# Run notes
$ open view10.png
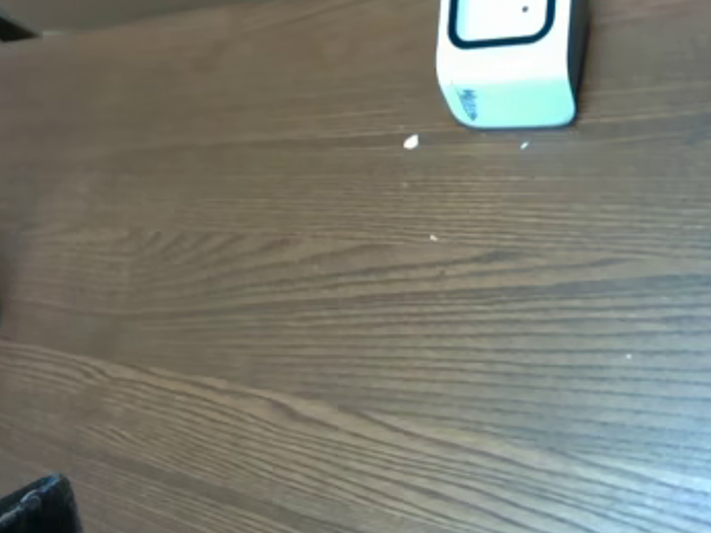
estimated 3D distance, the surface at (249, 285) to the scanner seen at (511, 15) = 28.0 centimeters
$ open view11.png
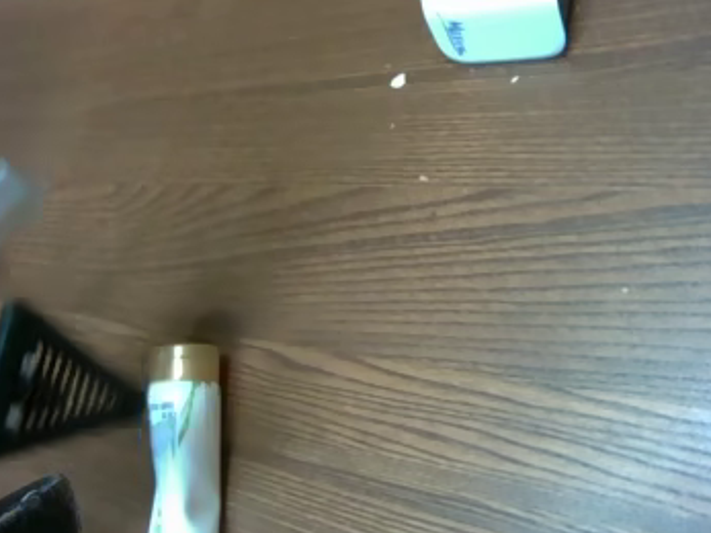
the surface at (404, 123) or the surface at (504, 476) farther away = The surface at (404, 123)
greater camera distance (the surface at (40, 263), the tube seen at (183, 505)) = The surface at (40, 263)
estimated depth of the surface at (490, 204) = 42.5 centimeters
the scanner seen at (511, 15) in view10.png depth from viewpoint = 41.9 centimeters
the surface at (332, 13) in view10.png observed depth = 61.2 centimeters
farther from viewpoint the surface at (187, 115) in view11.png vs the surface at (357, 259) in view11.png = The surface at (187, 115) in view11.png
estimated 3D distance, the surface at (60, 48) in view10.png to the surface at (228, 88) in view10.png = 31.9 centimeters
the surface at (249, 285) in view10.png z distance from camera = 53.6 centimeters
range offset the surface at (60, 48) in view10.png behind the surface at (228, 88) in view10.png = 18.8 centimeters
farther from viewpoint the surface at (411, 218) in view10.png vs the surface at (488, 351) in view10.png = The surface at (411, 218) in view10.png
